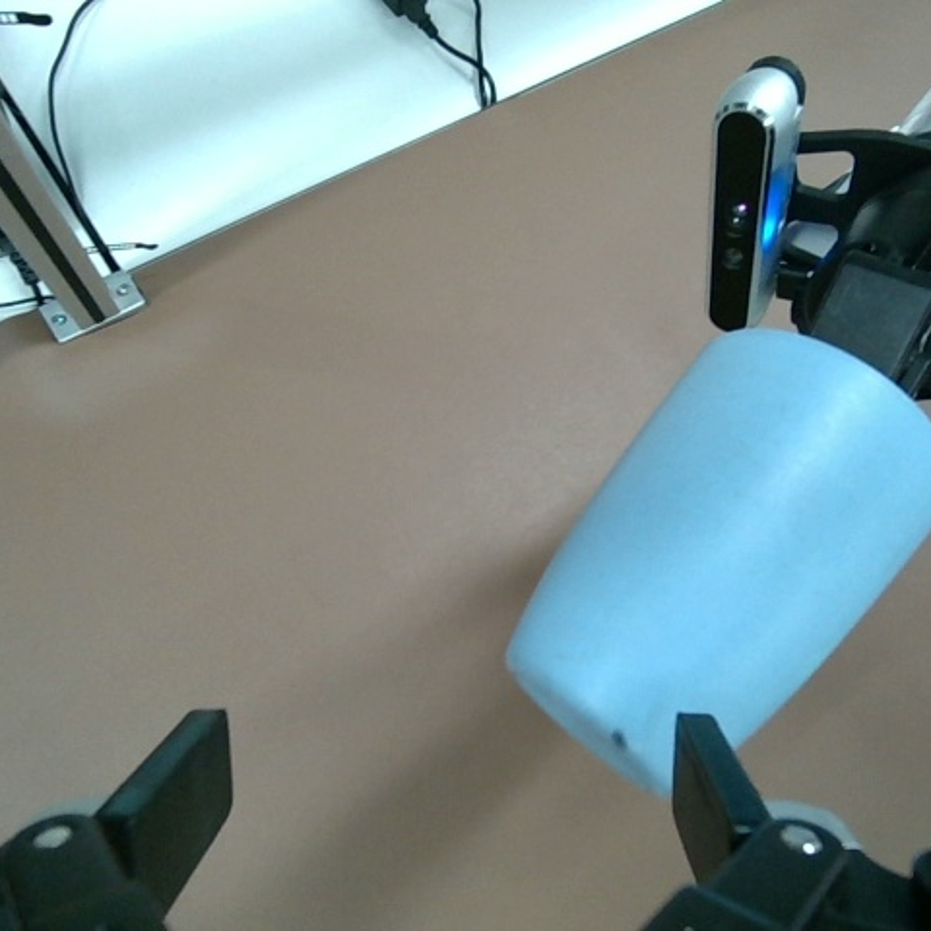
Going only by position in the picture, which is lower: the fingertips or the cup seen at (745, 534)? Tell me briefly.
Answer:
The fingertips are lower in the picture.
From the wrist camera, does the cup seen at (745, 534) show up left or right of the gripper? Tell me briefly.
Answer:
Confirmed: right.
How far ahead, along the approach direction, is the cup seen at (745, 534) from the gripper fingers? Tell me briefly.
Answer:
Around 4.0 centimeters forward.
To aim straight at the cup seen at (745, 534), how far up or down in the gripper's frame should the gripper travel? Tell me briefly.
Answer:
I'd say 4.3 centimeters up.
